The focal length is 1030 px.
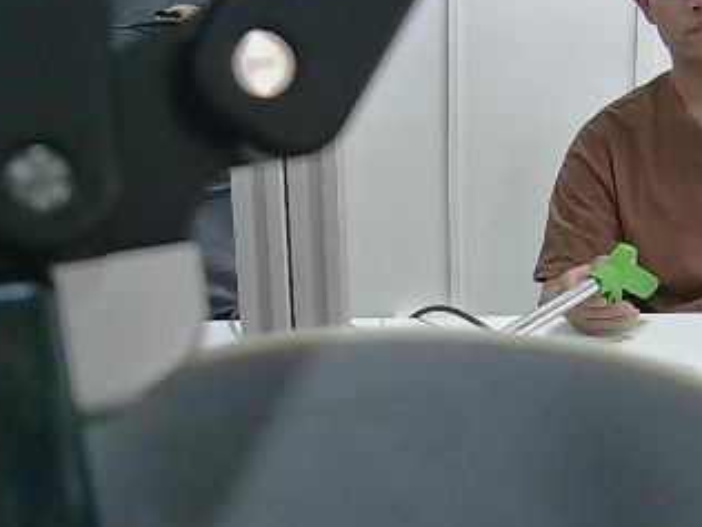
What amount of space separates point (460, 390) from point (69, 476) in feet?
0.201

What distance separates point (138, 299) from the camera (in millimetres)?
99

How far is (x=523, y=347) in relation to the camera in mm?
139

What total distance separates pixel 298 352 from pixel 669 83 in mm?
1528

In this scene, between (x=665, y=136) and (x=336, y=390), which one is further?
(x=665, y=136)

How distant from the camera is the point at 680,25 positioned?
1.490 metres

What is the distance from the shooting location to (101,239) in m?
0.096

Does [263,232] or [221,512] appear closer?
[221,512]

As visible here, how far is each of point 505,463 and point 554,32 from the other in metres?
2.398

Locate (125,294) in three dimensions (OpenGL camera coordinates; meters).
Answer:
(-0.022, -0.003, -0.098)

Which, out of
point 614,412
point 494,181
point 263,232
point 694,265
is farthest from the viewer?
point 494,181

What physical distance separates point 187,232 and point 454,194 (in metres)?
2.433

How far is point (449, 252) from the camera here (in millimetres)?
2550

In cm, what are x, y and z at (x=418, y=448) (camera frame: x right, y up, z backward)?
(0.9, -2.6, -14.3)

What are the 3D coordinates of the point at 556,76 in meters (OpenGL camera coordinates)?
(0.475, 0.432, -2.454)

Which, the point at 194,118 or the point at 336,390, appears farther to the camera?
the point at 336,390

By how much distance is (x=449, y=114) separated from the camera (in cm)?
247.0

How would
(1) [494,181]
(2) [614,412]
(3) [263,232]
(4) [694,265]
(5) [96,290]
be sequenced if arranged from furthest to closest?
(1) [494,181] → (4) [694,265] → (3) [263,232] → (2) [614,412] → (5) [96,290]

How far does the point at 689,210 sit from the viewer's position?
1.520 m

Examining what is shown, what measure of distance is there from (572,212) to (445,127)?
37.67 inches

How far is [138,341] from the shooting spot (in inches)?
3.91

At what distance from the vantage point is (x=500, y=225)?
2534mm
